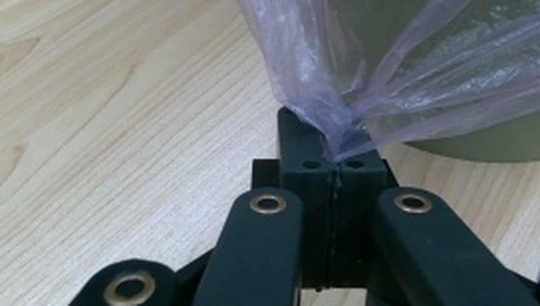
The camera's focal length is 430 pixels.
quick check: the bin wall seen at [533, 136] or the bag seen at [455, 20] closer to cam?
(1) the bag (2) the bin wall
1
Please tell me the depth of pixel [417, 24] as seen from the camera.
(1) 97 mm (2) 302 mm (3) 171 mm
1
What depth would a depth sensor at the camera report for pixel [0, 219]?
(1) 173 mm (2) 26 mm (3) 48 mm (4) 91 mm
1
How far does pixel [239, 199] lie from the point of view of this shot?
(1) 78 mm (2) 41 mm
1
how far apart the bag seen at [455, 20] and pixel [0, 219]
(1) 176 mm (2) 248 mm (3) 125 mm (4) 350 mm
1
